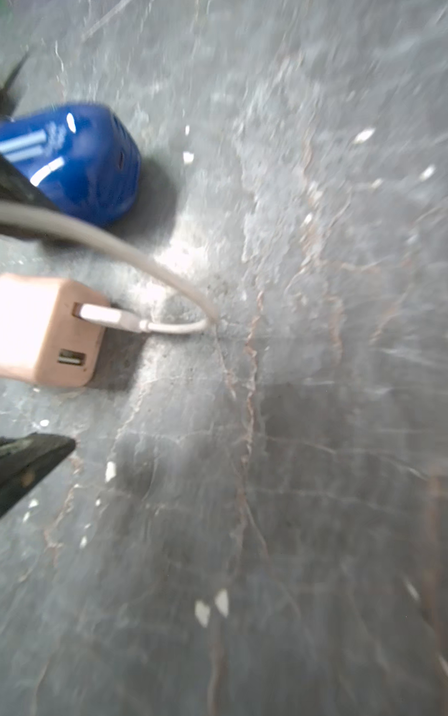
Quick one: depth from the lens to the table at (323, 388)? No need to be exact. 9 cm.
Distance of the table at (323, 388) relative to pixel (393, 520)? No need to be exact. 4 cm.
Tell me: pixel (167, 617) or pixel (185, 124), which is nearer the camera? Pixel (167, 617).
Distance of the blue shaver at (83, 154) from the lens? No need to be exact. 10 cm.
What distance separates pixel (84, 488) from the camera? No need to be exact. 12 cm.
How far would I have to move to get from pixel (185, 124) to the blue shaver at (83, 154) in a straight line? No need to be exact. 5 cm.
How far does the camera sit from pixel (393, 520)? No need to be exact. 8 cm.
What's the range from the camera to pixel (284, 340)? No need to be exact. 10 cm.
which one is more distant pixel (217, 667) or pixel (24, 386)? Pixel (24, 386).
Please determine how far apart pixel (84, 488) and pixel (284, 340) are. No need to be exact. 9 cm.
